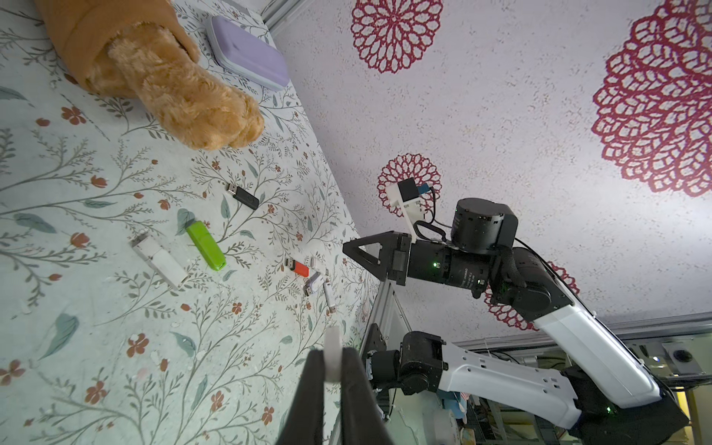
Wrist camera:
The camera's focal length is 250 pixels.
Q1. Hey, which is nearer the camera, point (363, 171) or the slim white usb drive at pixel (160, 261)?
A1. the slim white usb drive at pixel (160, 261)

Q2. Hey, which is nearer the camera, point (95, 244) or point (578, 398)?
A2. point (95, 244)

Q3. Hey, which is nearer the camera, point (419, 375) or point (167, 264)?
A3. point (167, 264)

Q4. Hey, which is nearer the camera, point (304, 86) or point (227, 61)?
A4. point (227, 61)

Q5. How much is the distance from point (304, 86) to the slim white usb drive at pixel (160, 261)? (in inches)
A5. 24in

